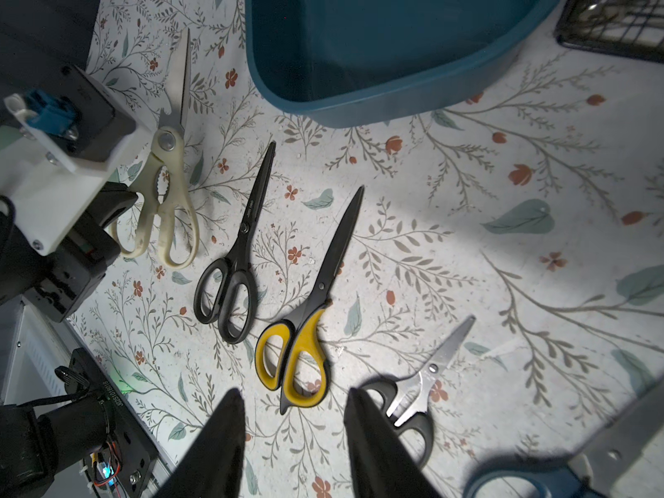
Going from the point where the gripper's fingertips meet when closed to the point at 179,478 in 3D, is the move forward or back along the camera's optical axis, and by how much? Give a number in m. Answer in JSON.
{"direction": "back", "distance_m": 0.038}

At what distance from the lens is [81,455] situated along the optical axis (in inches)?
11.52

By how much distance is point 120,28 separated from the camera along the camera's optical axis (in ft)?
1.054

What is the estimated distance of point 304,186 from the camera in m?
0.231

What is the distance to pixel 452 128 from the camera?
0.191m

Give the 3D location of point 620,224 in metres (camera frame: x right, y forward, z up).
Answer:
(0.148, 0.164, 0.012)

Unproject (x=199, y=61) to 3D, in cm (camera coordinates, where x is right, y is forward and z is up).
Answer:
(-13.9, 27.2, 18.2)

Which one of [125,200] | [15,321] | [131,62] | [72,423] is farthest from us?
[15,321]

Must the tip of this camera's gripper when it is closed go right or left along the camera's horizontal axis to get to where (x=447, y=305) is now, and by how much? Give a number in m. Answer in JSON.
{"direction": "right", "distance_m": 0.085}

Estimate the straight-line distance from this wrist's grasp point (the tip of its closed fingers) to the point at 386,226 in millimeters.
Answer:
138

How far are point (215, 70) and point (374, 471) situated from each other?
1.046ft

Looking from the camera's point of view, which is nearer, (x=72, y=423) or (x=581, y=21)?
(x=581, y=21)

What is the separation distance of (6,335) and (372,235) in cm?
68.4

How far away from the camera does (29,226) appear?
0.134 meters

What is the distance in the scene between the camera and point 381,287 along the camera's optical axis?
0.209m

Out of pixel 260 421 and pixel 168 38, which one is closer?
pixel 260 421

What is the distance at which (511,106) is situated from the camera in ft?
0.590

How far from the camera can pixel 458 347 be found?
19.0cm

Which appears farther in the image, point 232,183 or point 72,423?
point 72,423

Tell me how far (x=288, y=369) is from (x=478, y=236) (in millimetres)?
165

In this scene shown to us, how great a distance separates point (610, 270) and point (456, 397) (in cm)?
10.6

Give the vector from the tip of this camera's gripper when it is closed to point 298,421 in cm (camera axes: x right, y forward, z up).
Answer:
(-1.9, 14.0, -8.6)

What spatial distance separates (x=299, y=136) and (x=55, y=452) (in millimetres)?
400

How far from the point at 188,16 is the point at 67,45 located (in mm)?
246

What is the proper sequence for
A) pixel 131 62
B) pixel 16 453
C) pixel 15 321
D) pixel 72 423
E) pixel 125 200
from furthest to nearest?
pixel 15 321, pixel 131 62, pixel 72 423, pixel 16 453, pixel 125 200

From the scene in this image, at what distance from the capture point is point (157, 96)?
297mm

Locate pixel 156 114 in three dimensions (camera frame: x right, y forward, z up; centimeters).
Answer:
(-20.4, 29.8, 14.5)
